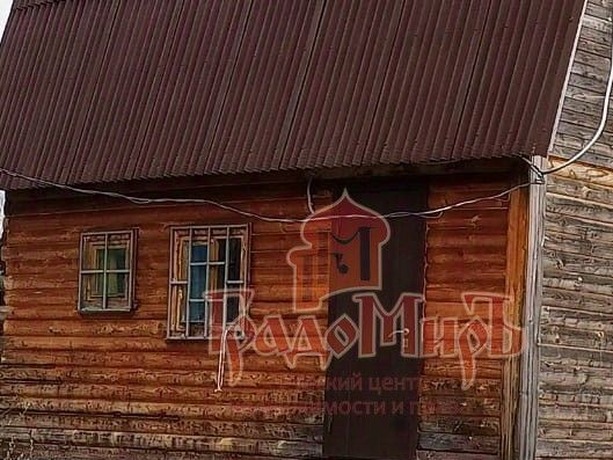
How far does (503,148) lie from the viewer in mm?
12504

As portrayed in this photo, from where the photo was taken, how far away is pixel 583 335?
43.7 ft

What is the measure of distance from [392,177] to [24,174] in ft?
14.5

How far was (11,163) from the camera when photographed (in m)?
16.5

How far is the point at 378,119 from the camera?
13.5 meters

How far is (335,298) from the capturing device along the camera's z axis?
46.5ft

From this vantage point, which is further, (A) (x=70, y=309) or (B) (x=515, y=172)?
(A) (x=70, y=309)

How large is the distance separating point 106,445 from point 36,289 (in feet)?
6.58

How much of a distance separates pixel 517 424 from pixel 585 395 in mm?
868

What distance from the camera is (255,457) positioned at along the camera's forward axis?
14562 mm

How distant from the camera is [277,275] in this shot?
1466 cm

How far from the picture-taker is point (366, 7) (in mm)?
14169

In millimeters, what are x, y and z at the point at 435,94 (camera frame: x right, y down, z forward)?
(1101, -1159, 13241)

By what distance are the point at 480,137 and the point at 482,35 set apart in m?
1.00

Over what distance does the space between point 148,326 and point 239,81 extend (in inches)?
106

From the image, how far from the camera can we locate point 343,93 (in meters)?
13.9

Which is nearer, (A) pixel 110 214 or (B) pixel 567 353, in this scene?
(B) pixel 567 353

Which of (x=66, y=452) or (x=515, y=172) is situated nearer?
(x=515, y=172)

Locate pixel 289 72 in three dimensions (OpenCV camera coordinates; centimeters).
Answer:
(-16, -146, 1449)

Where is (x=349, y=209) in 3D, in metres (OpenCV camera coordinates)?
(0.40, -0.19, 14.26)

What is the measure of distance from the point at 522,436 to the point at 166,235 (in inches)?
182
